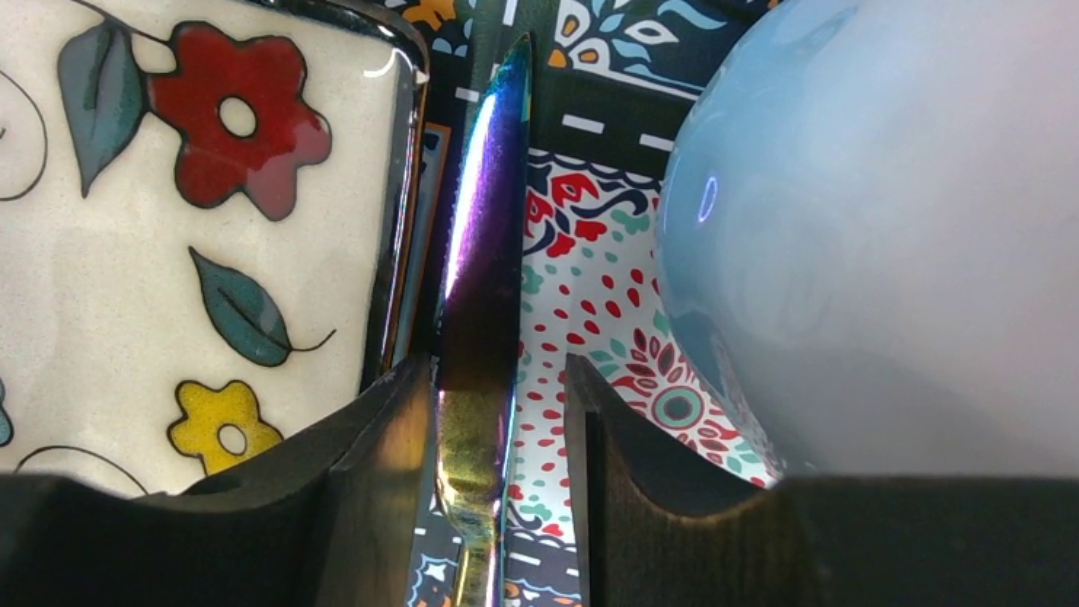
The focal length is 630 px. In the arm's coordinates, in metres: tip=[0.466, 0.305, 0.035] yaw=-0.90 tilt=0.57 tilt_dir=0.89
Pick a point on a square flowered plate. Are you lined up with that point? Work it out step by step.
Square flowered plate: pixel (165, 105)
Spot straight below the gripper: (496, 368)
Offset right in the picture ≈ -0.066 m
Offset up in the picture ≈ 0.061 m
Picture right, in the arm's axes = (cos(yaw), sin(yaw)) = (cos(-0.90), sin(-0.90)) = (0.622, -0.783)
Picture up, in the arm's axes = (-sin(yaw), cos(yaw)) = (0.783, 0.622)
Move = offset right · picture right + offset up · picture up = -0.066 · (0.622, -0.783) + 0.061 · (0.783, 0.622) = (0.007, 0.090) m
Goal = tip + move = (0.466, 0.305) + (0.007, 0.090) = (0.473, 0.395) m
Length of the move = √(0.007² + 0.090²) = 0.090 m
Lined up (within 0.02 m)? 0.090 ≥ 0.02, so no
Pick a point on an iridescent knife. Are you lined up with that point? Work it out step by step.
Iridescent knife: pixel (478, 320)
Spot straight below the gripper: (496, 368)
Offset right in the picture ≈ -0.004 m
Offset up in the picture ≈ 0.013 m
Picture right, in the arm's axes = (cos(yaw), sin(yaw)) = (cos(-0.90), sin(-0.90)) = (0.622, -0.783)
Picture up, in the arm's axes = (-sin(yaw), cos(yaw)) = (0.783, 0.622)
Move = offset right · picture right + offset up · picture up = -0.004 · (0.622, -0.783) + 0.013 · (0.783, 0.622) = (0.008, 0.011) m
Goal = tip + move = (0.466, 0.305) + (0.008, 0.011) = (0.474, 0.316) m
Length of the move = √(0.008² + 0.011²) = 0.014 m
Lined up (within 0.02 m)? 0.014 < 0.02, so yes
